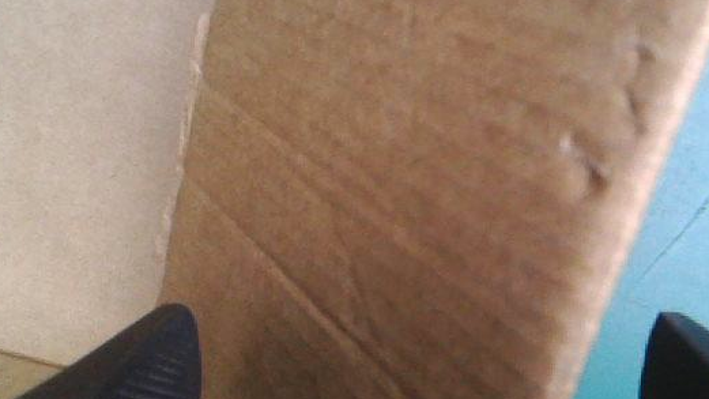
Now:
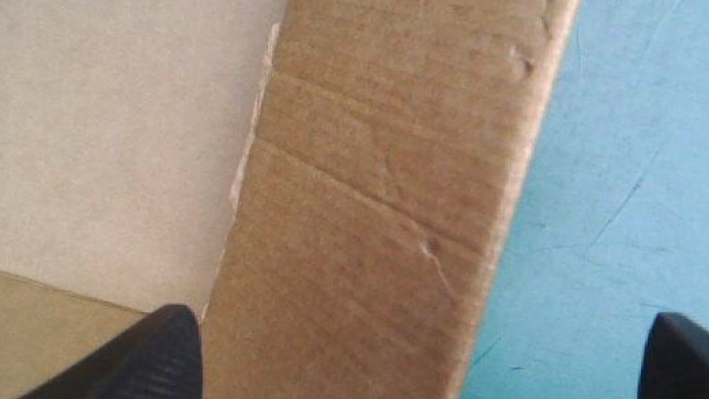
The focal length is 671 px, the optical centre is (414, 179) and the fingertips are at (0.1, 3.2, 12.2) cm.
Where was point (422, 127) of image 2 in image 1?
[406, 234]
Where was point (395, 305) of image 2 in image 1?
out of view
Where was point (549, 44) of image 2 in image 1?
[639, 142]
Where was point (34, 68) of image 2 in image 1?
out of view
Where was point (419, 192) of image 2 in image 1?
[402, 339]
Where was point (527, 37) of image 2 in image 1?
[596, 121]
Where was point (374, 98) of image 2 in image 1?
[335, 164]
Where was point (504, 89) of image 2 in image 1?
[548, 209]
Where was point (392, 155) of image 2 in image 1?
[361, 265]
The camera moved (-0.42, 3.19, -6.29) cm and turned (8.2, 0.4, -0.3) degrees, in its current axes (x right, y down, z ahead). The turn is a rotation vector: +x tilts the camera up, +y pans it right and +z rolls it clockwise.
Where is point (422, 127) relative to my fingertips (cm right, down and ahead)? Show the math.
Same point in image 1: (406, 234)
Lens distortion: small
With the camera's turn undone = (406, 234) rotated by (-8.2, -0.4, 0.3) degrees = (401, 332)
Disparity in y = 332 - 127 = 205 px
Pixels from centre = 332 - 179 = 153 px
Depth = (focal length * move down - pixels from centre * move ahead) / disparity = (671 * 3.19 - 153 * (-6.29)) / 205 = (2140.49 - (-962.37)) / 205 = 3102.86 / 205 = 15.1 cm
Right of the camera = (x - centre x) * depth / focal length = (422 - 414) * 15.1 / 671 = 0.2 cm
Down from the camera = (y - centre y) * depth / focal length = (127 - 179) * 15.1 / 671 = -1.2 cm
From the fingertips = (right, down, depth) - fingertips = (0.2, -1.2, 15.1) - (0.1, 3.2, 12.2) = (0.1, -4.4, 2.9) cm
Would closing now pinch that exact spot? no
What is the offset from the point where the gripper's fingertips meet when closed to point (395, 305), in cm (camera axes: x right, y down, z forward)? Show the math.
Same point in image 1: out of view, so can't triangulate
Estimated depth ≈ 15.2 cm
Right of the camera = (x - centre x) * depth / focal length = (395 - 414) * 15.2 / 671 = -0.4 cm
Down from the camera = (y - centre y) * depth / focal length = (305 - 179) * 15.2 / 671 = 2.9 cm
From the fingertips = (right, down, depth) - fingertips = (-0.4, 2.9, 15.2) - (0.1, 3.2, 12.2) = (-0.5, -0.3, 3.0) cm
Would closing now pinch that exact spot? no
